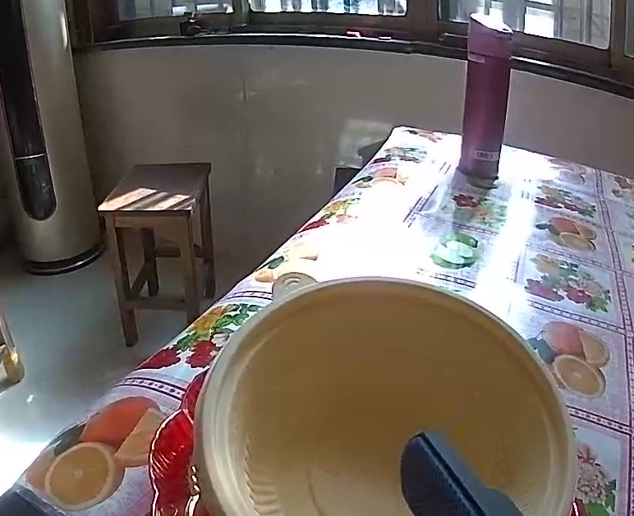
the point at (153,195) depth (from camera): 1.328 m
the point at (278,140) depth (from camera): 1.671 m
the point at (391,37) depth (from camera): 1.473 m
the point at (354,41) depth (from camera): 1.433 m
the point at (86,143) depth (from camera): 1.952 m
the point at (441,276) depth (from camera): 0.446 m
